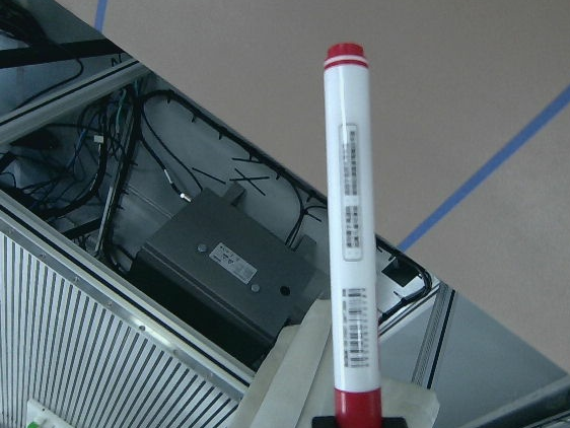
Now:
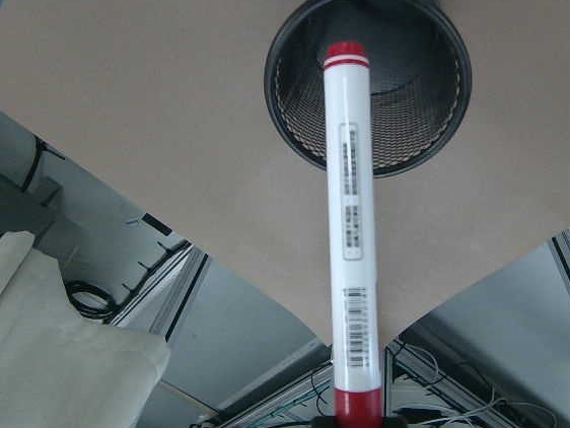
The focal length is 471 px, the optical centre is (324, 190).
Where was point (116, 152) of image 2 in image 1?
[510, 302]
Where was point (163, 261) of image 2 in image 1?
[397, 309]
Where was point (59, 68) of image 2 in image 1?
[483, 249]
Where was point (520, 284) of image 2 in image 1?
out of view
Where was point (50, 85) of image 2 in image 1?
[472, 258]
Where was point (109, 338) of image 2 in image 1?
[386, 390]
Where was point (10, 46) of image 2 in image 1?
[450, 235]
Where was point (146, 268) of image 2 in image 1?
[381, 313]
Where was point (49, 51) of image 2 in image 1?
[479, 239]
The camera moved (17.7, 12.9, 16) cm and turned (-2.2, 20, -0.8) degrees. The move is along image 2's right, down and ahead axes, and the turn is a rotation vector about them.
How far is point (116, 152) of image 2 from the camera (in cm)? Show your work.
In image 1: (510, 302)
Lens distortion: small
Corrected for the turn = (510, 302) rotated by (2.2, -20, 0.8) degrees = (335, 277)
Parallax in x = 335 - 116 = 219 px
Pixels from centre = 335 - 324 = 11 px
Depth = (focal length · move right - pixels from centre · move ahead) / parallax = (471 · 17.7 - 11 · 16) / 219 = (8336.7 - 176) / 219 = 8160.7 / 219 = 37.3 cm
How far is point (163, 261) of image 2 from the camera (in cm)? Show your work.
In image 1: (397, 309)
Lens distortion: small
Corrected for the turn = (397, 309) rotated by (2.2, -20, 0.8) degrees = (229, 290)
Parallax in x = 229 - 163 = 66 px
Pixels from centre = 229 - 324 = -95 px
Depth = (focal length · move right - pixels from centre · move ahead) / parallax = (471 · 17.7 - (-95) · 16) / 66 = (8336.7 - (-1520)) / 66 = 9856.7 / 66 = 149.3 cm
